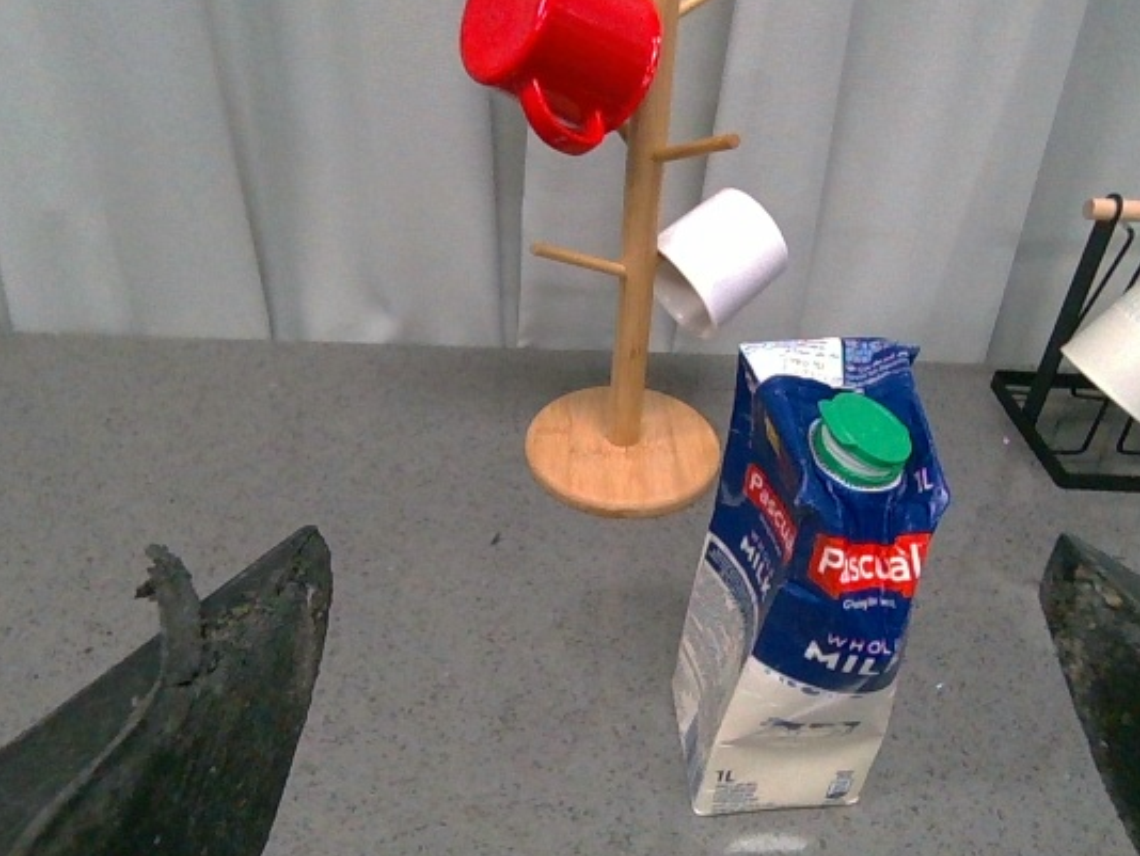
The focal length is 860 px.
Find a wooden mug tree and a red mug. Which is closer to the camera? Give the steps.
Wooden mug tree: at (618, 449), depth ≈ 56.3 cm
Red mug: at (556, 37), depth ≈ 37.1 cm
Comparison: 37.1 < 56.3
Closer to the camera: red mug
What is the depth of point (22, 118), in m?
0.571
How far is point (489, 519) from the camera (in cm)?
51.7
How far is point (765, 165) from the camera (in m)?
0.599
